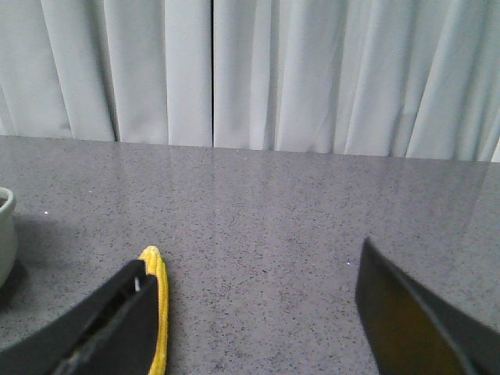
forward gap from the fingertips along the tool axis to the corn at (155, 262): 25.9 cm.
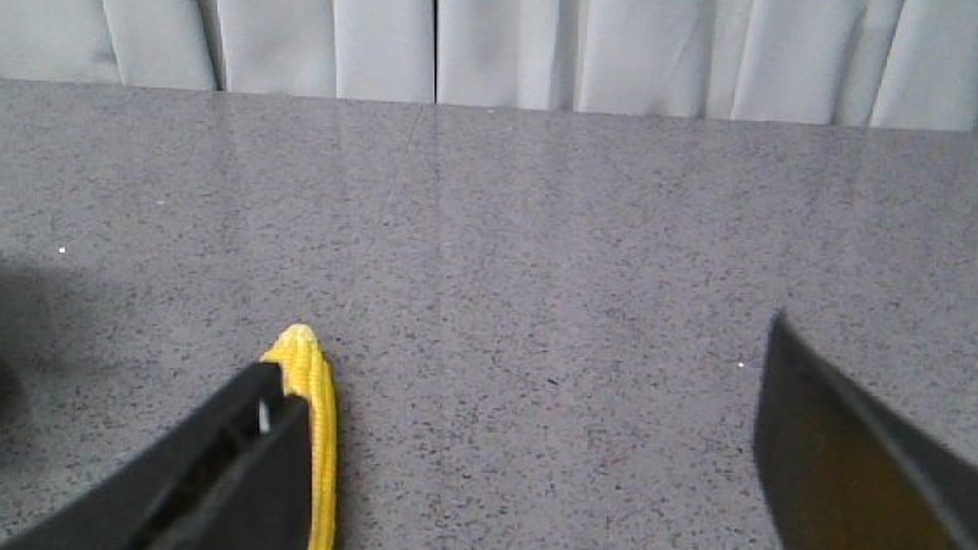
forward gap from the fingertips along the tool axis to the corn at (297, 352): 26.8 cm.
